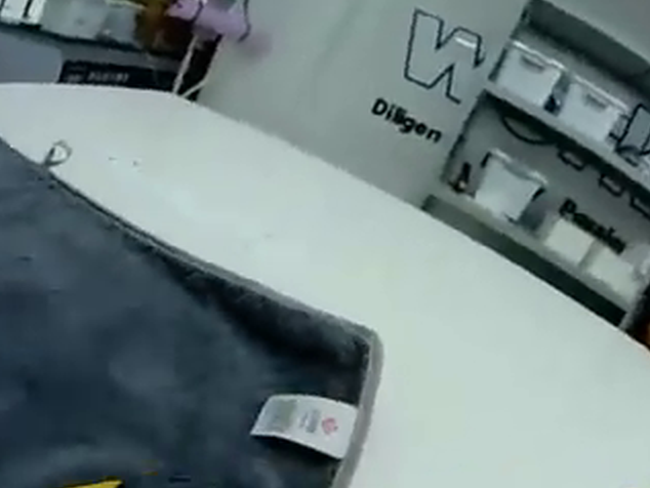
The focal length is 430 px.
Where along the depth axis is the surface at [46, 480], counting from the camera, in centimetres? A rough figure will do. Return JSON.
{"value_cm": 13}

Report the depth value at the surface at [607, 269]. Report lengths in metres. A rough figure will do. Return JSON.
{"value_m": 1.81}

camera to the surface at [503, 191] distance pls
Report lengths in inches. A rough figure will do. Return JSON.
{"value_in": 80}

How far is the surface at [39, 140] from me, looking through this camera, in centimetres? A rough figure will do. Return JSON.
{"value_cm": 47}

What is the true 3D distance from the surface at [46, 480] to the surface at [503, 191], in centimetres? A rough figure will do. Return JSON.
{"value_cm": 217}

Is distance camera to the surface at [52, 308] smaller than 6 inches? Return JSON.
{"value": false}

